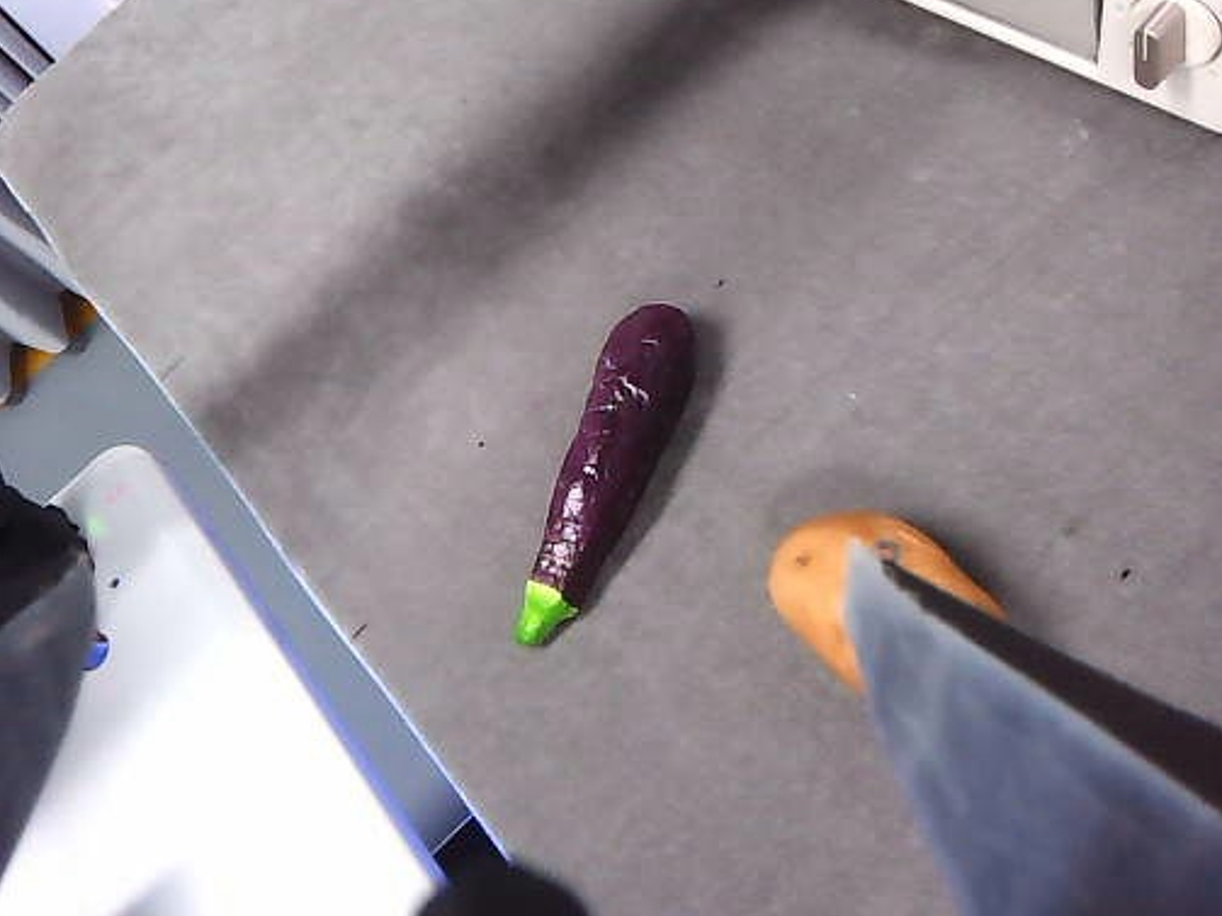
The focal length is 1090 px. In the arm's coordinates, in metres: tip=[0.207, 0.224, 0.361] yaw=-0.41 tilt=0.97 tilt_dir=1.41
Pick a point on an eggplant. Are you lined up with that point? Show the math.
Eggplant: pixel (618, 431)
Going straight down, the gripper lands at: (776, 902)
Offset right in the image ~ -0.042 m
Offset up in the image ~ 0.186 m
Image right, in the arm's axes = (cos(yaw), sin(yaw)) = (cos(-0.41), sin(-0.41)) = (0.917, -0.399)
Image up, in the arm's axes = (-sin(yaw), cos(yaw)) = (0.399, 0.917)
Move = offset right * image right + offset up * image up = -0.042 * (0.917, -0.399) + 0.186 * (0.399, 0.917) = (0.036, 0.187) m
New position = tip + move = (0.207, 0.224) + (0.036, 0.187) = (0.243, 0.411) m
Distance to move = sqrt(0.036**2 + 0.187**2) = 0.190 m
Lined up (within 0.02 m)? 0.190 >= 0.02, so no
